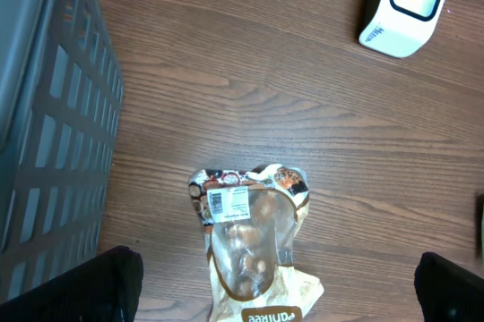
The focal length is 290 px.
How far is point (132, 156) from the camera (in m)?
0.35
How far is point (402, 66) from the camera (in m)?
0.45
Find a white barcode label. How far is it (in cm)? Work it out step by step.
Pixel: (228, 199)
Opposite edges: (209, 206), (248, 202)
Size in pixels = √((248 − 209)² + (206 − 202)²) = 39 px
True size ≈ 4.7 cm
Depth = focal length × true size ÷ size in pixels = 290 × 4.7 ÷ 39 = 34.9 cm
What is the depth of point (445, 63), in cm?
47.5
